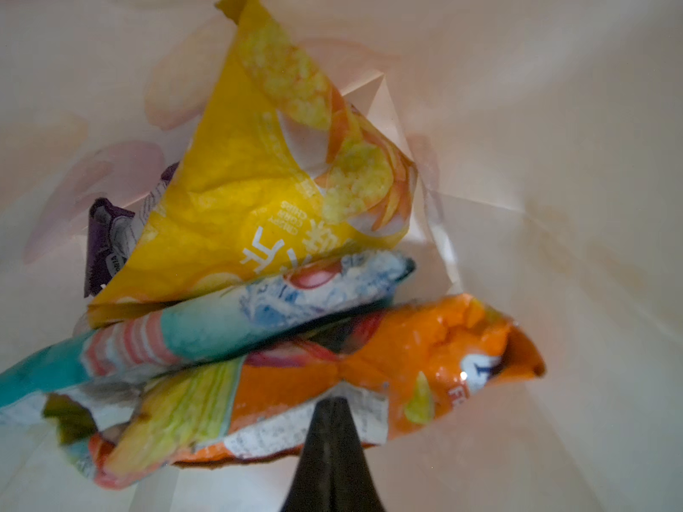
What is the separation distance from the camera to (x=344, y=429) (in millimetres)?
79

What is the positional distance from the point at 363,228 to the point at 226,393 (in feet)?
0.269

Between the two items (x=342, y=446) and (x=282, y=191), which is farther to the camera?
(x=282, y=191)

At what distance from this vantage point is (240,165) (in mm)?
106

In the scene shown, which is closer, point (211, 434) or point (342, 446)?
point (342, 446)

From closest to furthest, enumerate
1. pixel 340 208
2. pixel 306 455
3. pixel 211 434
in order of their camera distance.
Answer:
pixel 306 455, pixel 211 434, pixel 340 208

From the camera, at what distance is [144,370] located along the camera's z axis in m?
0.108

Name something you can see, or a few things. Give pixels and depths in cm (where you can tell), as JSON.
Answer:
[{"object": "purple packet", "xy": [109, 239]}, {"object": "orange packet", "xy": [389, 354]}, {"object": "teal packet", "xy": [212, 327]}, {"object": "yellow packet", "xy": [278, 177], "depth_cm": 11.3}]

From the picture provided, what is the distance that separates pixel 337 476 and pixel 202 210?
91 millimetres

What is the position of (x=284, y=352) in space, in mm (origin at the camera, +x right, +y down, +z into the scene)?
(-23, 35, 112)

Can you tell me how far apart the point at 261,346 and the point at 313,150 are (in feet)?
0.252

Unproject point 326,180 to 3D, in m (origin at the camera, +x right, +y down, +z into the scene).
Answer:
(-0.006, -0.030, 0.119)

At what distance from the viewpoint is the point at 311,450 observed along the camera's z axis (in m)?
0.072

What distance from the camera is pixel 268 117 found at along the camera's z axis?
0.335 ft

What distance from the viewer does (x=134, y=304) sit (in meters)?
0.114

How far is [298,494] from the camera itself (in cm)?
6.1

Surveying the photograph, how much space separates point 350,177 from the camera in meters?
0.122

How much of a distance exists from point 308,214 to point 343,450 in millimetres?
79
